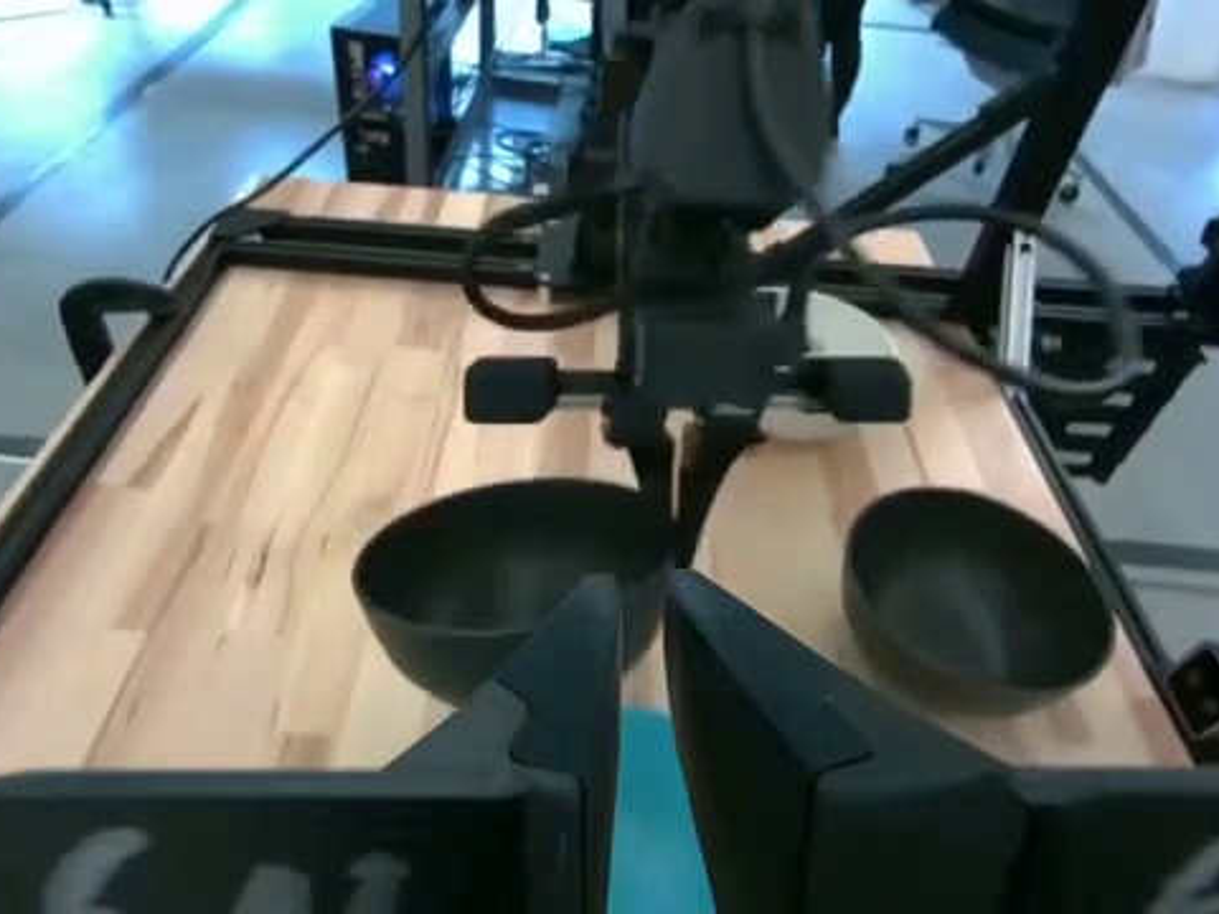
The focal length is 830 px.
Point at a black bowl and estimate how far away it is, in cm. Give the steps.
Location: (979, 618)
Edge pixels: (844, 599), (1103, 599)
Size in pixels = 1103 − 844 = 259 px
Physical size ≈ 15.2 cm
Distance = focal length × physical size ÷ size in pixels = 830 × 15.2 ÷ 259 = 48.7 cm
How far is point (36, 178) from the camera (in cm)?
273.5
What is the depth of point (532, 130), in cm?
291.5
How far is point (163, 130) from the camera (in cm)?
306.2
